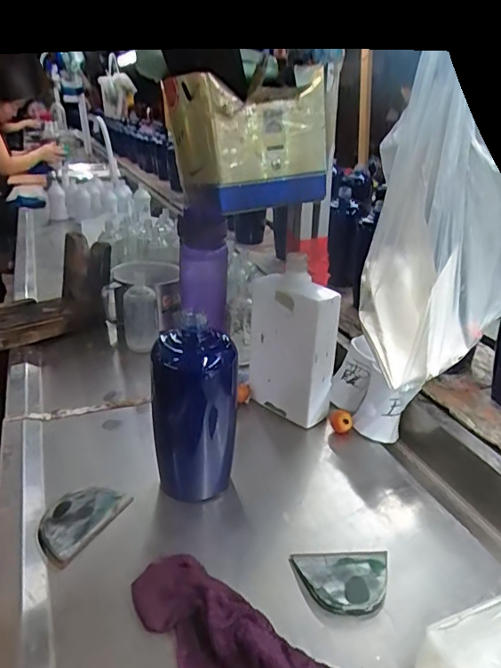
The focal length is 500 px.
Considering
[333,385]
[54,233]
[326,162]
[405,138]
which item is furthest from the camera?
[54,233]

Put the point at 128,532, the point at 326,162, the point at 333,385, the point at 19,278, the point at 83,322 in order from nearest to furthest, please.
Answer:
the point at 128,532 → the point at 326,162 → the point at 333,385 → the point at 83,322 → the point at 19,278

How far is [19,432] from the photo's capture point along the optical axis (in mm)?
605

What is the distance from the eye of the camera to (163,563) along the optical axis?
428 millimetres

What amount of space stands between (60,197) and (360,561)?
1486 mm

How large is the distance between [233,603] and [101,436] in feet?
1.013

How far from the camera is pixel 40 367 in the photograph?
76.9cm

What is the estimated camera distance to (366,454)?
585mm

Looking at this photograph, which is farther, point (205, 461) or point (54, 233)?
point (54, 233)

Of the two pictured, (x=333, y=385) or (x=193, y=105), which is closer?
(x=193, y=105)

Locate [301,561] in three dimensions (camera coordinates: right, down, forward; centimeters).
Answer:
(4.5, 19.9, 44.0)

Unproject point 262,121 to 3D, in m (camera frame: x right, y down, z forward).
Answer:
(0.012, -0.218, 0.518)

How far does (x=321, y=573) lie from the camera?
0.425m

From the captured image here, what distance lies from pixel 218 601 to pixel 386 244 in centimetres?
31.4

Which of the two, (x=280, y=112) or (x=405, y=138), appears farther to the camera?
(x=280, y=112)

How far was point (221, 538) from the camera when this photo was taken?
472mm

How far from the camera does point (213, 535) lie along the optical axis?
47.6cm

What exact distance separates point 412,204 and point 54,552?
42.2 cm

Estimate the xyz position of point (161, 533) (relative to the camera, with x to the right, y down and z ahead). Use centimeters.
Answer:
(-8.6, 19.1, 48.4)

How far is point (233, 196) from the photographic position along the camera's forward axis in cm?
53.6

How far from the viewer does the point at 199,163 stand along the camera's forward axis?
0.561 m

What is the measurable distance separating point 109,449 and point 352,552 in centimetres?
32.4

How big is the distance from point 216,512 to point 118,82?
186.1 cm
